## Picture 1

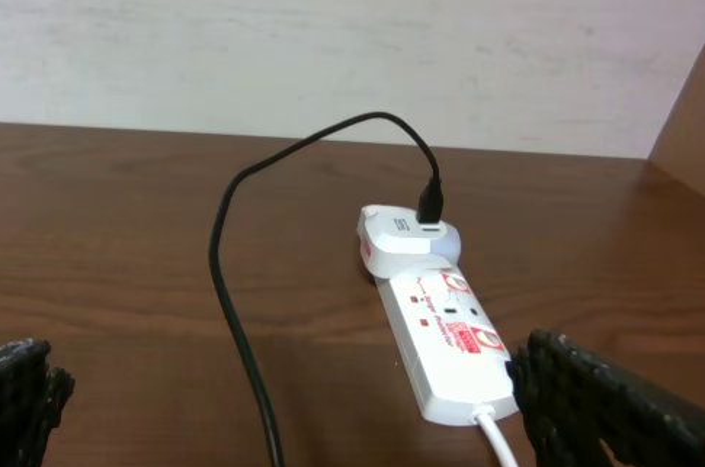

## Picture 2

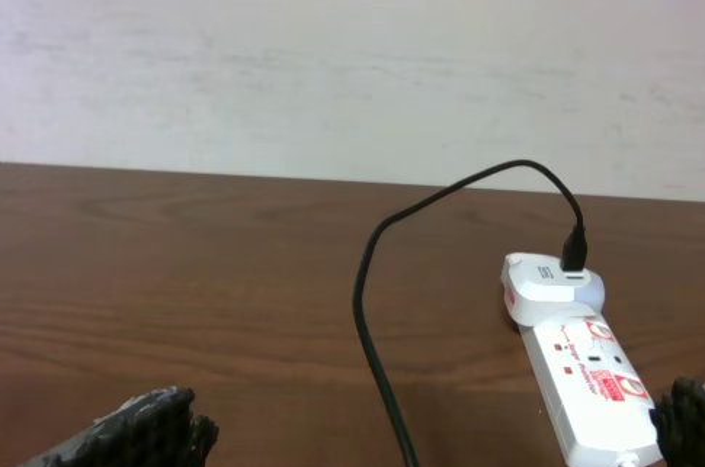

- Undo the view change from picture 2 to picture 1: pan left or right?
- left
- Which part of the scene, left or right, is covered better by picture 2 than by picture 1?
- left
